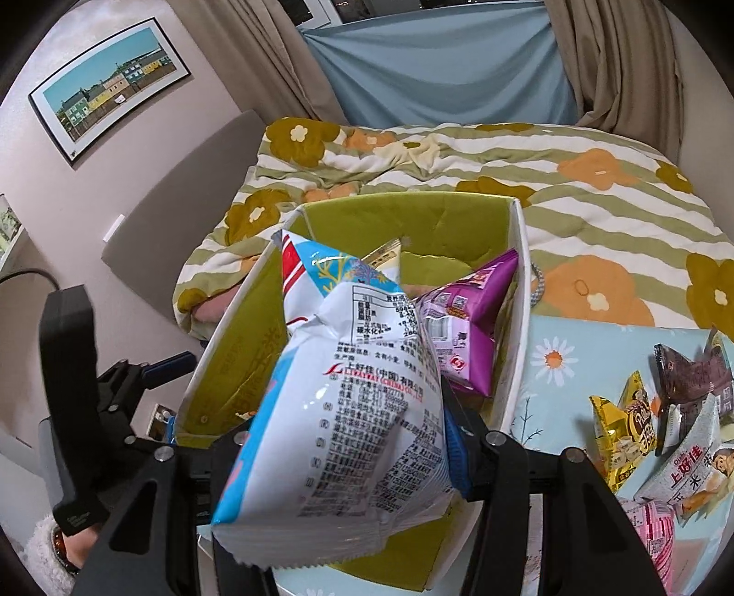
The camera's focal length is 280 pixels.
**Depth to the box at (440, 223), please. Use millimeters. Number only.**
278

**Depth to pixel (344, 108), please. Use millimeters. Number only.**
1243

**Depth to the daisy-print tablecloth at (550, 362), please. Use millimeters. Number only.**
243

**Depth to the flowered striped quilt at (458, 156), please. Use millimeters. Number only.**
803

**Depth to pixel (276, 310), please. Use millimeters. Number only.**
312

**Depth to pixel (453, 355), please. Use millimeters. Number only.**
193

